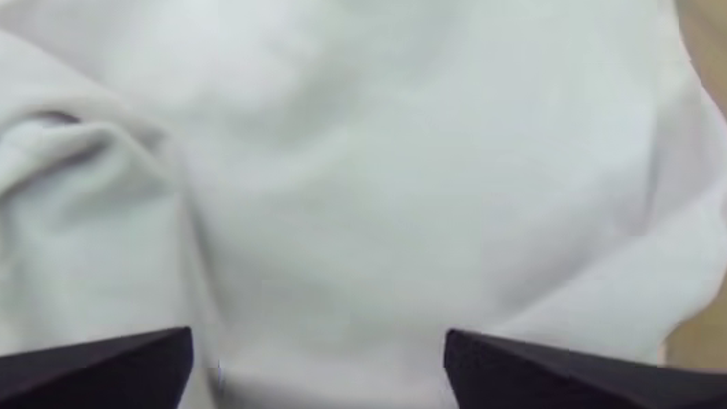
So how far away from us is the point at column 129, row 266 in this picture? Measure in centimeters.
About 14.5 cm
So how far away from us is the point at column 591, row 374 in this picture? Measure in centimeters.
About 6.4 cm
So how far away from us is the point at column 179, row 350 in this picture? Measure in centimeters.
About 9.4 cm
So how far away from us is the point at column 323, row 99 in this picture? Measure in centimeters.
About 17.5 cm
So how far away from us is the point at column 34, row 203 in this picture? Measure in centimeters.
About 13.7 cm
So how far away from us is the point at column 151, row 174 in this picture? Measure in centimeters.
About 15.0 cm
